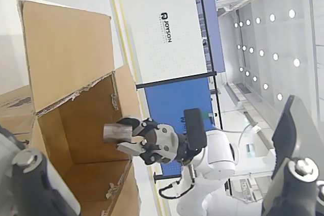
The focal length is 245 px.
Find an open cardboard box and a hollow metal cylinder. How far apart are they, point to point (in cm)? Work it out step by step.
Open cardboard box: pixel (68, 55), depth ≈ 30.0 cm
Hollow metal cylinder: pixel (112, 133), depth ≈ 44.4 cm
Difference across the image ≈ 12.4 cm
Depth difference = 44.4 - 30.0 = 14.4 cm
Straight-line distance = √(difference across the image² + depth difference²) = √(12.4² + 14.4²) = 19.0 cm
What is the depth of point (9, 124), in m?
0.26
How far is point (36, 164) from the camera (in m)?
0.08
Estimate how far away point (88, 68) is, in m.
0.35
